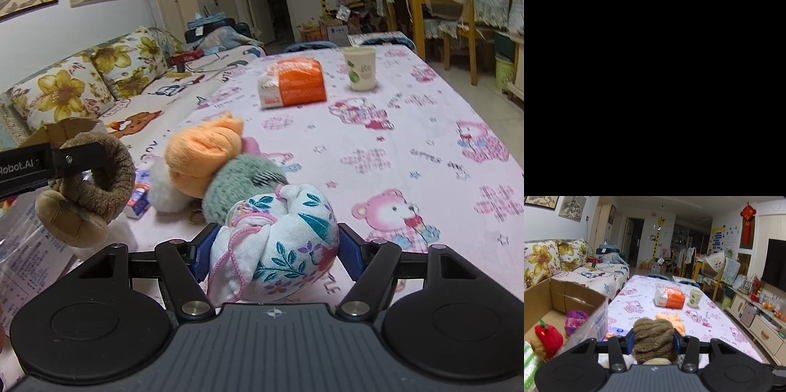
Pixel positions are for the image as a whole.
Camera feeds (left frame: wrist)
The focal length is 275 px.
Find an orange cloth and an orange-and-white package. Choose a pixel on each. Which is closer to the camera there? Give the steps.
Orange cloth: at (205, 154), depth ≈ 21.7 cm
Orange-and-white package: at (292, 83), depth ≈ 43.1 cm
Compare the depths: 21.7 < 43.1
Closer: orange cloth
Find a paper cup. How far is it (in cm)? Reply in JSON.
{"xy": [361, 68], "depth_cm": 43.4}
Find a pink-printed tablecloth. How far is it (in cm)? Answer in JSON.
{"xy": [421, 158], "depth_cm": 26.4}
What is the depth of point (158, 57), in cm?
136.1
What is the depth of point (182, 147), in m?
0.21
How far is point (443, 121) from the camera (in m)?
0.32
